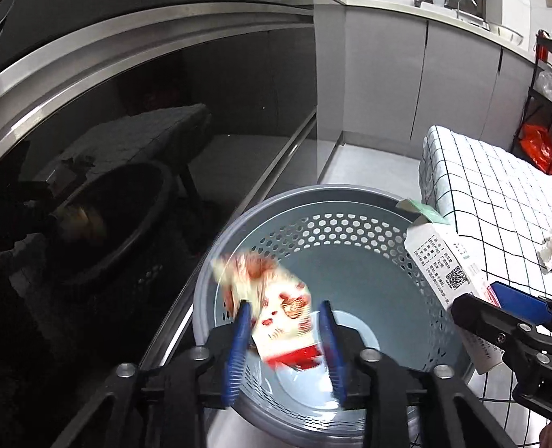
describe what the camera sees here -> A gripper with dark fingers reaches over a round grey perforated tub holding a red and white item, with a black-cased device and a white label with a printed code at the right.
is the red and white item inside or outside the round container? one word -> Inside
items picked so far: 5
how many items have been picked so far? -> 5 items
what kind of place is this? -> It looks like an indoor room with glossy grey tiles or panels and a bed or table covered in grid-patterned fabric.
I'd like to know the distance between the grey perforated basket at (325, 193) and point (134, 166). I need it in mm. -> 205
